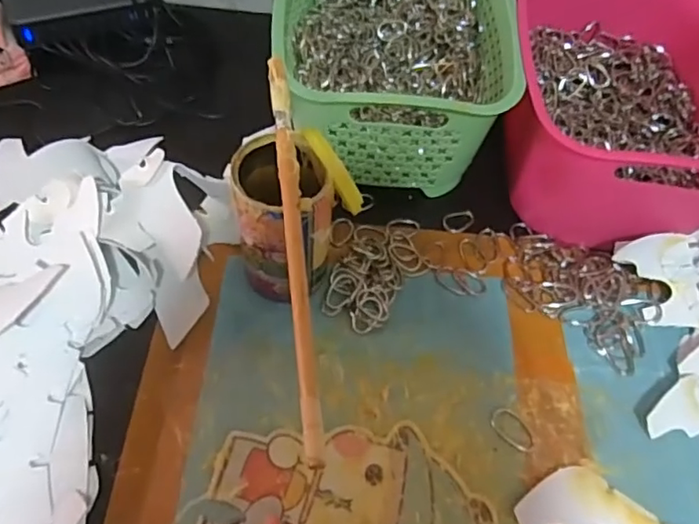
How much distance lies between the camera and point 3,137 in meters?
0.512

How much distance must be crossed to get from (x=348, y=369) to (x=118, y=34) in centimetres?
38.6

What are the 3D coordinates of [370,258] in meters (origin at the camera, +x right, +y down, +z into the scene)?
(0.017, -0.003, 0.460)

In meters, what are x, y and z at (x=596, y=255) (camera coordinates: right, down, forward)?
(0.203, -0.006, 0.478)

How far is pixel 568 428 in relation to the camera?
41.1 cm

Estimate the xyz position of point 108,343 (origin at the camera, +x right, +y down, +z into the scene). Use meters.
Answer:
(-0.169, 0.057, 0.411)

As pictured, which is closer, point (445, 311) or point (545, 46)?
point (445, 311)

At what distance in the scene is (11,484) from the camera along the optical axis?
0.360 meters

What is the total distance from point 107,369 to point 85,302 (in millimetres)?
48

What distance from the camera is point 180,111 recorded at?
0.527 meters

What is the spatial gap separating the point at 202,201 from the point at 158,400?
0.545 feet

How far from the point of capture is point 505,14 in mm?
480

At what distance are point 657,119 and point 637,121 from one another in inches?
0.65

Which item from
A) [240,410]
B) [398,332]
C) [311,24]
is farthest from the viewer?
[311,24]

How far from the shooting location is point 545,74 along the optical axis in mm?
548

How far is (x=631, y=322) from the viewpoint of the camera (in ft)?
1.504

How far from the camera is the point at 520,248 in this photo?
0.487m

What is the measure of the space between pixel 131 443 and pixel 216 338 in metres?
0.086

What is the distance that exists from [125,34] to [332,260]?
30.7 centimetres

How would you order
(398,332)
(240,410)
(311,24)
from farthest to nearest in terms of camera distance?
(311,24), (398,332), (240,410)

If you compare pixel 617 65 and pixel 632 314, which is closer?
pixel 632 314

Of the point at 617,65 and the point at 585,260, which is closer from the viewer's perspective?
the point at 585,260

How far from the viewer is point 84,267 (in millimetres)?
406
